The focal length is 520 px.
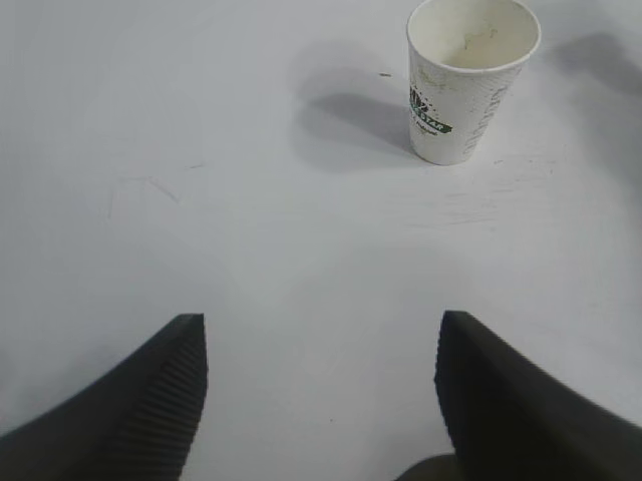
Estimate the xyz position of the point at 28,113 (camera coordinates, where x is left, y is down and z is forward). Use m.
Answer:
(0.283, -0.107, 0.493)

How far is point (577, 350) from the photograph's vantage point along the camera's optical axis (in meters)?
0.362

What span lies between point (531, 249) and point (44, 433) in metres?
0.384

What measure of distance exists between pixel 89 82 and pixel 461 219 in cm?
37.9

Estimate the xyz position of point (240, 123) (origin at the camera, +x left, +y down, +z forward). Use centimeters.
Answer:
(8.1, -9.5, 47.8)

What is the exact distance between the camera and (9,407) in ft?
1.176

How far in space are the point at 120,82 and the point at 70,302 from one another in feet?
0.753

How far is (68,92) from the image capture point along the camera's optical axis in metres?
0.506

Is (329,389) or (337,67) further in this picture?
(337,67)

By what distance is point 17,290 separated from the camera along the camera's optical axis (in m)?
0.402

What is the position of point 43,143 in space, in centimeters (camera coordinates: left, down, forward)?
(25.8, -7.5, 47.5)

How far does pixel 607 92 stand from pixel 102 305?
473mm

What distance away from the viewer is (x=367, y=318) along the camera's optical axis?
379 millimetres

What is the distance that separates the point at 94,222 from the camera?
430 mm

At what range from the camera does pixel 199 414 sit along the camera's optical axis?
0.117 m

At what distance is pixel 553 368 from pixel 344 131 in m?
0.256

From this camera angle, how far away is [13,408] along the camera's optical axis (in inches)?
14.11

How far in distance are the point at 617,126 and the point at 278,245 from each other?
0.316 m

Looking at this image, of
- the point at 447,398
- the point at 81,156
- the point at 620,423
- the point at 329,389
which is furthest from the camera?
the point at 81,156

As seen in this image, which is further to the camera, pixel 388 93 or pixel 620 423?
pixel 388 93

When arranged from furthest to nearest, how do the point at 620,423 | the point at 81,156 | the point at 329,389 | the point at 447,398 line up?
the point at 81,156 > the point at 329,389 > the point at 447,398 > the point at 620,423

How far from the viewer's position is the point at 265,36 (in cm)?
53.6
